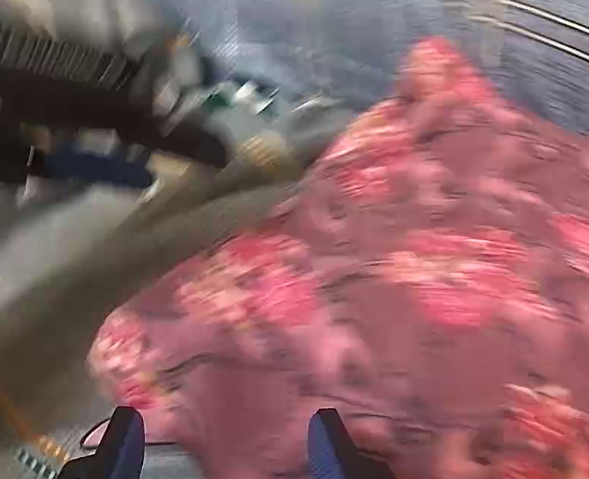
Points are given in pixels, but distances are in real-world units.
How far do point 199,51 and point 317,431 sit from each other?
364 millimetres

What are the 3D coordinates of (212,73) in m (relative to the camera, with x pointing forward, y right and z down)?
(0.388, -0.068, -0.147)

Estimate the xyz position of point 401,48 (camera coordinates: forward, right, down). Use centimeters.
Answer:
(29.0, 7.5, -12.9)

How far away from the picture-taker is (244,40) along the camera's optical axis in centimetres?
35.7

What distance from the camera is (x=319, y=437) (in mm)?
100

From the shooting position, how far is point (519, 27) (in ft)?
0.788

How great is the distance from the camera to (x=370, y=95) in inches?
12.62

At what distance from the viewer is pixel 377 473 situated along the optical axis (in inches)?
3.30

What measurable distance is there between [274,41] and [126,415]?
1.032ft

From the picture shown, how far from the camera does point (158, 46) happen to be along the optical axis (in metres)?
0.378

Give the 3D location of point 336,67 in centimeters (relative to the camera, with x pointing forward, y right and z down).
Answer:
(32.5, 3.4, -12.5)

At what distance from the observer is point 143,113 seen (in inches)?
4.97

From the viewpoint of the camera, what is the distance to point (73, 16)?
0.364 meters

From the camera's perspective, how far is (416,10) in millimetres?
274

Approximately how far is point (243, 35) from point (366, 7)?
4.33 inches
